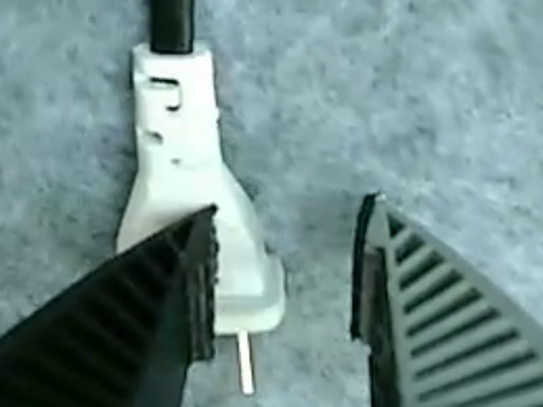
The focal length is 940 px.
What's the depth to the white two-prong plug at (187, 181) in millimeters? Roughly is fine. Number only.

123

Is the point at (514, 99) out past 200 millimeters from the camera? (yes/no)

No

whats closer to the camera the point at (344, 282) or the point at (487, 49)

point at (487, 49)

